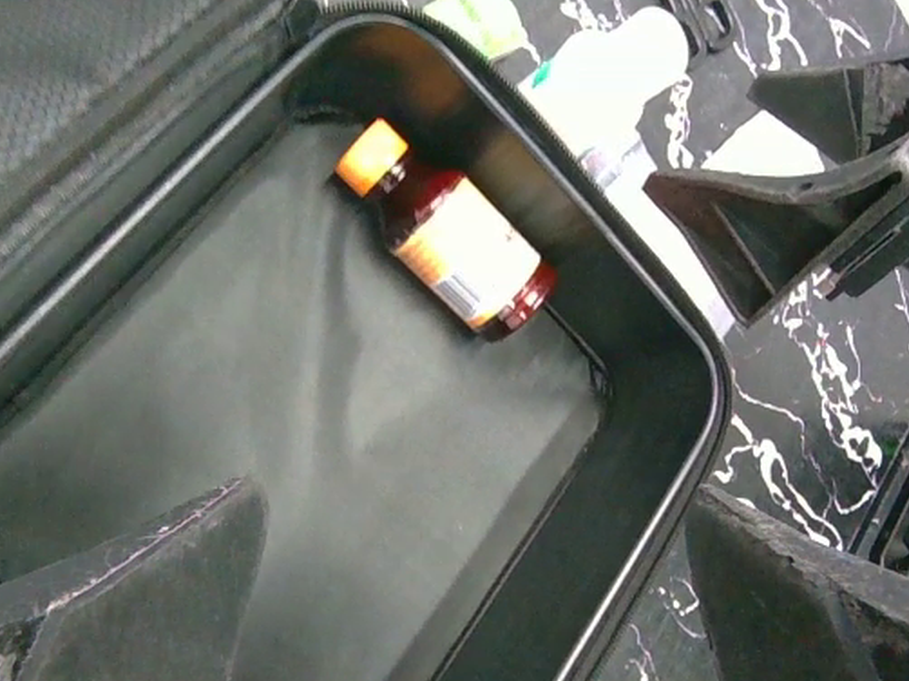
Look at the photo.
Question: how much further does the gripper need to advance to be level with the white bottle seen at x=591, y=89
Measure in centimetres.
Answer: Approximately 20.5 centimetres.

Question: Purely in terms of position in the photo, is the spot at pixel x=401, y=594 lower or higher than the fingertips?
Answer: The spot at pixel x=401, y=594 is lower in the photo.

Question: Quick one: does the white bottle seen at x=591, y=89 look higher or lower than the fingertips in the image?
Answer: The white bottle seen at x=591, y=89 is higher in the image.

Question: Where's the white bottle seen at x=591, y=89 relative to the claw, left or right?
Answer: Right!

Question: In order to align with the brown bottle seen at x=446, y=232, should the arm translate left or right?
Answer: I'm going with left.

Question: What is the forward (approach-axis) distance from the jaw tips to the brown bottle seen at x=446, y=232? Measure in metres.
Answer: Close to 0.155 metres.

